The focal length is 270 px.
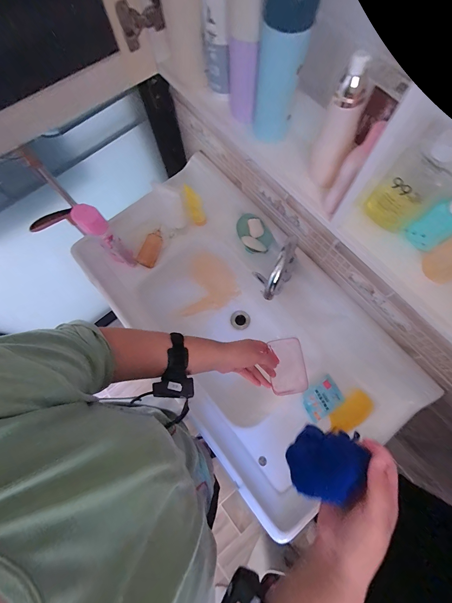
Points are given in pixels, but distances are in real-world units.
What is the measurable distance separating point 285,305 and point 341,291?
164 millimetres

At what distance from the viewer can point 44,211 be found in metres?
0.746

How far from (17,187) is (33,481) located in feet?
2.388

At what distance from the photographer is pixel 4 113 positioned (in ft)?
1.362

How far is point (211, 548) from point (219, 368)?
0.261 meters

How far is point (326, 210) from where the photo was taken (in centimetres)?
38.6

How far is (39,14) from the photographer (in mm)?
277

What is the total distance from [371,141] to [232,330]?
62.9 centimetres

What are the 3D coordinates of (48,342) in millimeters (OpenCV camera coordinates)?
(-209, 48, 317)

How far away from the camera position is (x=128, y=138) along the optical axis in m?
0.743

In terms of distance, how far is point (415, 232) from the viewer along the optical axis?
357 mm

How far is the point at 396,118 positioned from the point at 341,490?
414 millimetres

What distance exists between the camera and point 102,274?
80.1 cm

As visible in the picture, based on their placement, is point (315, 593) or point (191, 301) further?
point (191, 301)

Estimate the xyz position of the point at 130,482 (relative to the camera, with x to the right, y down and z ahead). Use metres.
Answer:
(-0.091, 0.172, 0.258)

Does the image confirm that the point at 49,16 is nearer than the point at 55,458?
No

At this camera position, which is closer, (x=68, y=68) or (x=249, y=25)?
(x=249, y=25)

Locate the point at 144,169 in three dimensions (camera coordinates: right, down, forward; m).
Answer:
(-0.260, -0.424, 0.866)

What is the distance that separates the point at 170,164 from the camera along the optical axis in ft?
2.950

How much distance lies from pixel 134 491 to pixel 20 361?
6.48 inches

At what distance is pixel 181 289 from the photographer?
0.833 meters

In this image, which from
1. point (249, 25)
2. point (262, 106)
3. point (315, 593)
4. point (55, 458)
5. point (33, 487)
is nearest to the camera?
point (33, 487)

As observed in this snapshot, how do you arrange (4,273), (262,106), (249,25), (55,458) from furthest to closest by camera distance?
(4,273), (262,106), (249,25), (55,458)
